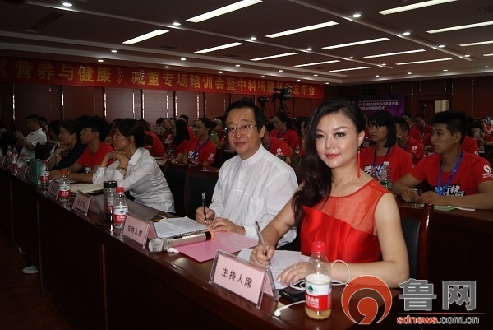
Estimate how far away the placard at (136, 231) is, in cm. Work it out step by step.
Opposite edges: (149, 222), (142, 248)
Actual size: about 10.7 cm
Size in pixels = sqrt((149 - 142)^2 + (248 - 222)^2) = 27 px
Focal length: about 370 px
Distance from the camera = focal length * actual size / size in pixels = 370 * 10.7 / 27 = 146.6 cm
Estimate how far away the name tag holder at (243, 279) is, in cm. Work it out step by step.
Opposite edges: (211, 270), (277, 294)
Actual size: about 19.8 cm
Size in pixels = sqrt((277 - 211)^2 + (294 - 270)^2) = 70 px
Distance from the camera = focal length * actual size / size in pixels = 370 * 19.8 / 70 = 104.7 cm
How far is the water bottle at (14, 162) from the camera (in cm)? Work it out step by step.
Opposite edges: (14, 151), (12, 172)
Actual size: about 19.1 cm
Size in pixels = sqrt((14 - 12)^2 + (172 - 151)^2) = 21 px
Distance from the camera = focal length * actual size / size in pixels = 370 * 19.1 / 21 = 336.5 cm
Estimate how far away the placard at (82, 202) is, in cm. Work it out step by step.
Opposite edges: (84, 193), (79, 211)
Actual size: about 9.9 cm
Size in pixels = sqrt((84 - 79)^2 + (211 - 193)^2) = 19 px
Distance from the camera = focal length * actual size / size in pixels = 370 * 9.9 / 19 = 192.8 cm
